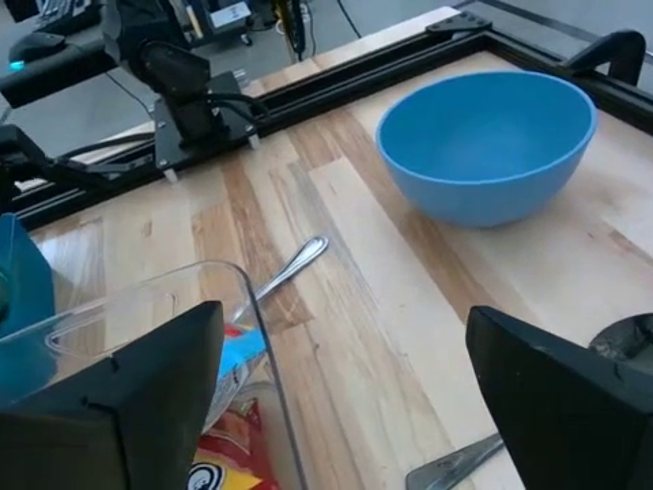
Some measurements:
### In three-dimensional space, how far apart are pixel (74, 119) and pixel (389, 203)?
288.8 centimetres

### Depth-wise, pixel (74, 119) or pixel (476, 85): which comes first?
Pixel (476, 85)

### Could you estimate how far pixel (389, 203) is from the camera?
39.9 centimetres

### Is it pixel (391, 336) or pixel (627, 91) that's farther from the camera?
Pixel (627, 91)

